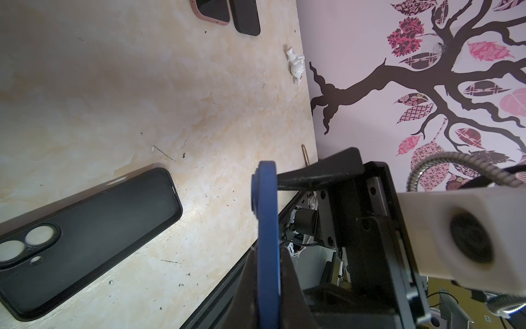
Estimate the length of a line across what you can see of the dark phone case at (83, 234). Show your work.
Actual size ≈ 7.4 cm
Edge pixels: (70, 205), (101, 274)
Size in pixels = √((101 − 70)² + (274 − 205)²) = 76 px
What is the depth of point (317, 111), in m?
0.70
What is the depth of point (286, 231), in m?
0.47
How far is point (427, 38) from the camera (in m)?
0.48
